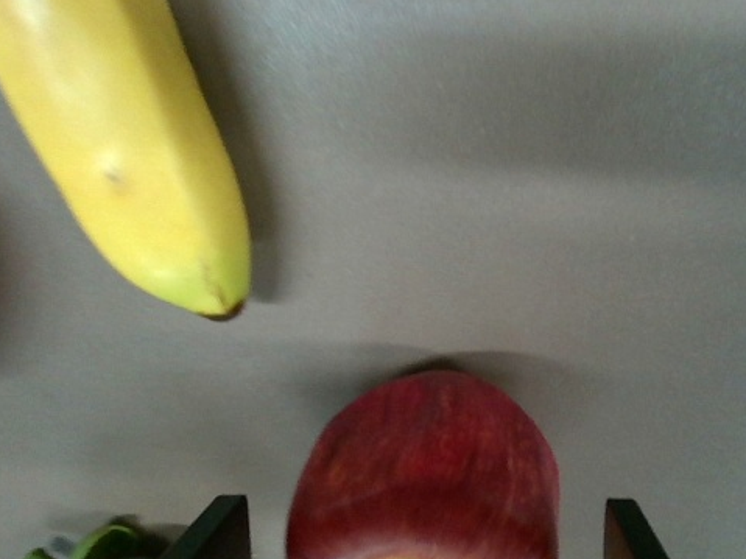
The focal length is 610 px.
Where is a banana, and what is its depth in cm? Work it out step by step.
Position in the image: (108, 108)
Opposite edges: (31, 143), (199, 81)
Size in the image = √((199 − 31)² + (143 − 81)²) = 179 px
Actual size ≈ 3.8 cm
Distance = focal length × actual size / size in the image = 610 × 3.8 / 179 = 12.9 cm
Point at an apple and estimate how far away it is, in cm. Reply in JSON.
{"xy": [425, 522], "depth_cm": 12.6}
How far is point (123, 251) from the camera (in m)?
0.139
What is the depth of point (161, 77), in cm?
13.0
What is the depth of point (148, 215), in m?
0.135
